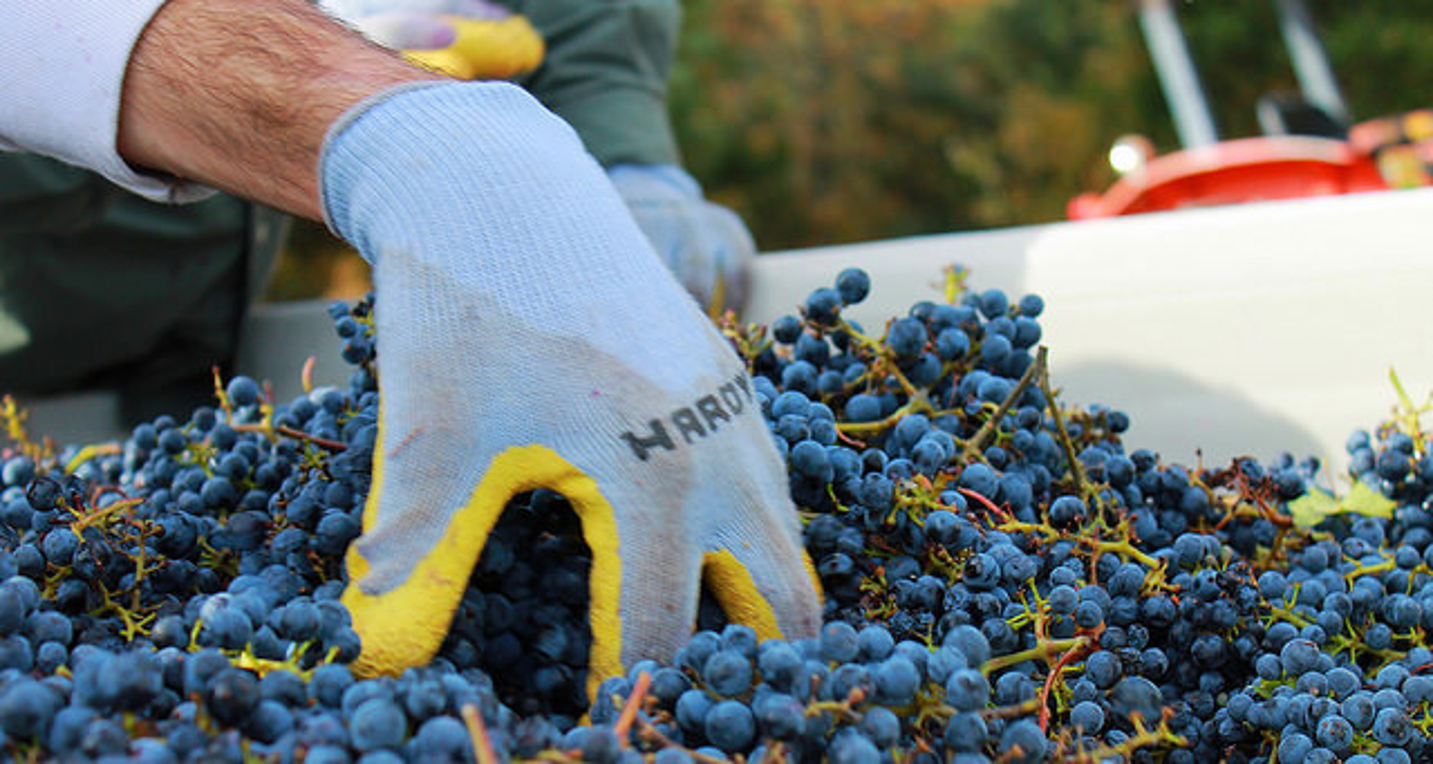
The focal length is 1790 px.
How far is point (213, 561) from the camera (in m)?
0.597
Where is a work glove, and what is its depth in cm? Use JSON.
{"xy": [545, 388], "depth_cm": 56.4}
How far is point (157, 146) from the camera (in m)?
0.645
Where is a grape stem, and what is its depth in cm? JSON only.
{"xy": [1006, 404], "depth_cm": 63.0}
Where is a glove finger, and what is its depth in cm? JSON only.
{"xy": [413, 565], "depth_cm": 54.9}
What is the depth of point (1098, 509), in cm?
64.2
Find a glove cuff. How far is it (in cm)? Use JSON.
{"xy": [341, 128], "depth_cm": 59.5}
